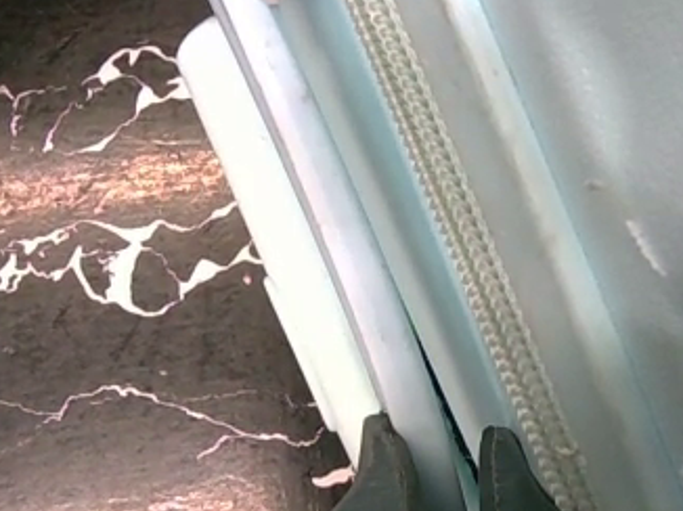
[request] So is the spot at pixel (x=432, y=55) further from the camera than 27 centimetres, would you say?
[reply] no
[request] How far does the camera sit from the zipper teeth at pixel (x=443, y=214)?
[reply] 12.3 centimetres
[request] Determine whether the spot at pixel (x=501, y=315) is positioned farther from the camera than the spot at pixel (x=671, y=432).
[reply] yes
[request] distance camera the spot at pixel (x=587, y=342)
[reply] 10.6 centimetres
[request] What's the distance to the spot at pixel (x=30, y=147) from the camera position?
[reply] 23.9 centimetres
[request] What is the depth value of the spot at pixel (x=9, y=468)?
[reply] 22.9 centimetres
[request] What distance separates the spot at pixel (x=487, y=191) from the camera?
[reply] 11.7 centimetres
